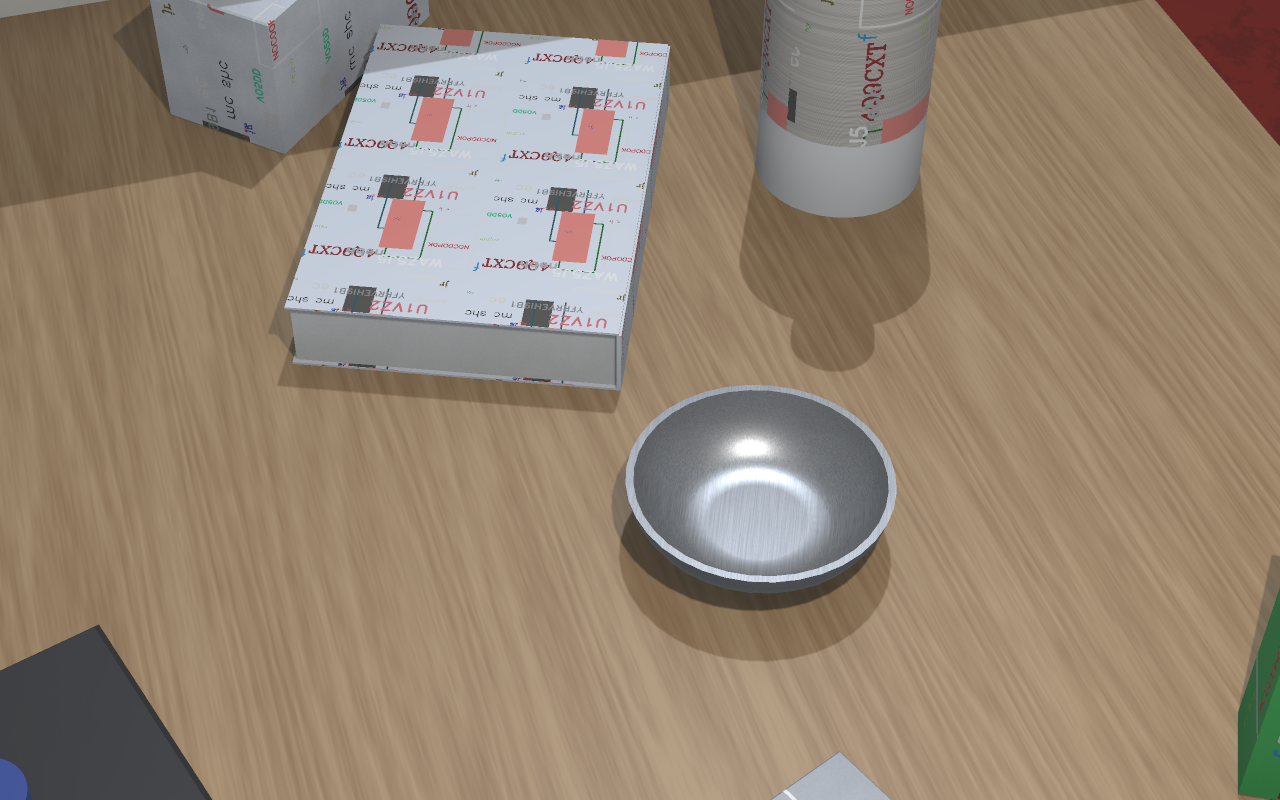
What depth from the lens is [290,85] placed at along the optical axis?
0.977 meters

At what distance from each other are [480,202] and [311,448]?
0.137 meters

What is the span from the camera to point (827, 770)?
71.6cm

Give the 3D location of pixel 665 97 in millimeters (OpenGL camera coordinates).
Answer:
(12, 142, -1002)

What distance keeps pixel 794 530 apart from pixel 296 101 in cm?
33.1

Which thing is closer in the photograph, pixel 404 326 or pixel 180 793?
pixel 180 793

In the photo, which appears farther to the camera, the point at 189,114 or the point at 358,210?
the point at 189,114

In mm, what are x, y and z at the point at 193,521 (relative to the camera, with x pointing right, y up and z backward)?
(-174, -47, -830)

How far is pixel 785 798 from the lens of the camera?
70.8cm

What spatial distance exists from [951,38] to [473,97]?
0.252 meters

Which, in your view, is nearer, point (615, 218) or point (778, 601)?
point (778, 601)

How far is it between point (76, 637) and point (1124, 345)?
46.8cm

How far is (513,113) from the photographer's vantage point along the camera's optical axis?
966 mm

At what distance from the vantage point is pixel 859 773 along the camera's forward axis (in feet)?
2.347

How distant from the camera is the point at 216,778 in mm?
744

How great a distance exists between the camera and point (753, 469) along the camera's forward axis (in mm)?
846

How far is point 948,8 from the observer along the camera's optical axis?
1.084 m
